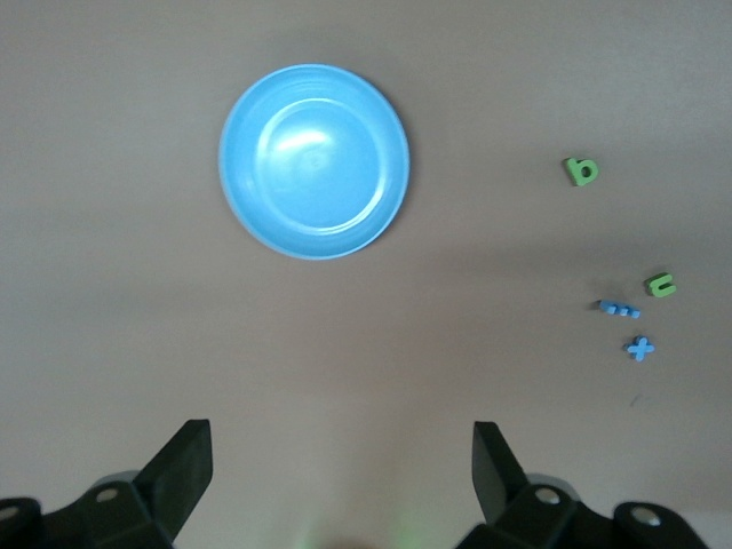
Relative to the camera, point (304, 394) sits at a depth of 0.576 m.
The distance from the camera to point (701, 196) is 0.469 m.
Point (81, 261) appears at a camera distance of 0.542 m.
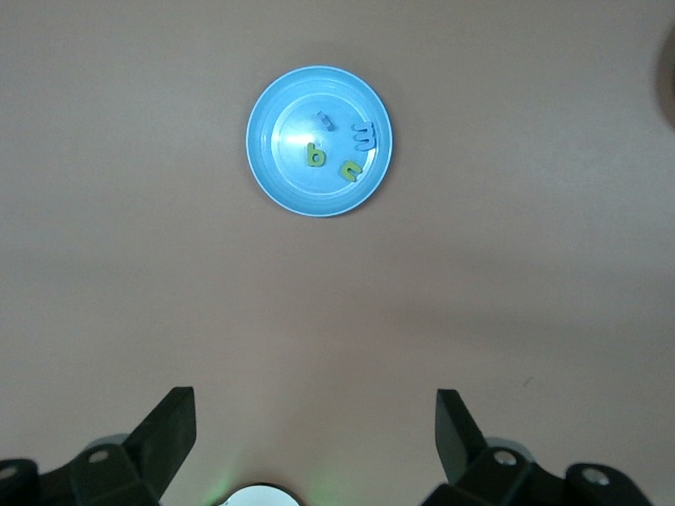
Relative to the camera, point (345, 431) sits at a depth of 0.658 m.
The distance from the camera to point (112, 155) is 0.591 m.
Point (509, 395) appears at a camera distance of 0.636 m.
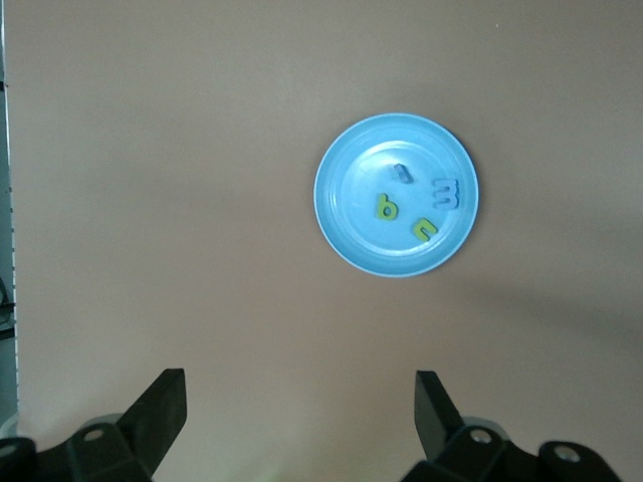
Relative to the camera, point (213, 347) sits at a depth of 0.642 m.
The distance from the camera to point (25, 334) is 0.781 m.
Point (328, 395) appears at a camera distance of 0.594 m.
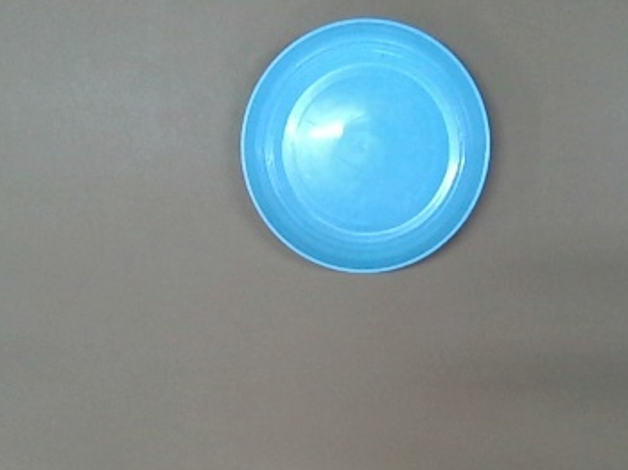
Relative to the camera, point (476, 153) sits at a depth of 0.560 m.
The distance from the camera to point (219, 454) is 0.631 m.
Point (372, 131) appears at a camera distance of 0.583 m.
